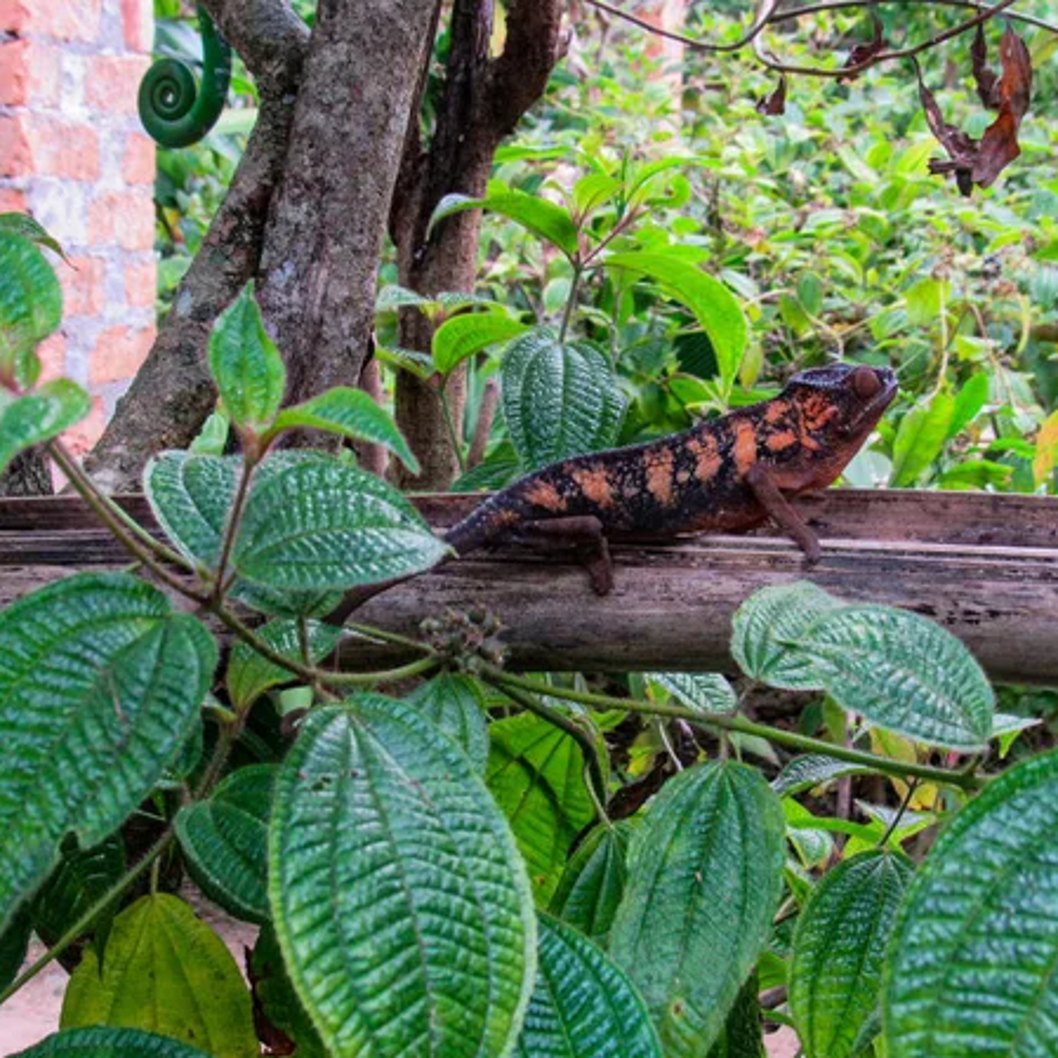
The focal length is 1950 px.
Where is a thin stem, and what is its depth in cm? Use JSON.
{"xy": [745, 729], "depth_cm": 92.9}
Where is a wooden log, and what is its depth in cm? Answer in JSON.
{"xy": [701, 585], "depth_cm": 106.5}
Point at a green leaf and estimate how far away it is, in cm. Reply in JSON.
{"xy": [60, 743], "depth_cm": 79.9}
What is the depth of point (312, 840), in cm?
81.5
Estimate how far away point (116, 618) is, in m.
0.833
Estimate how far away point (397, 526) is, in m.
0.868
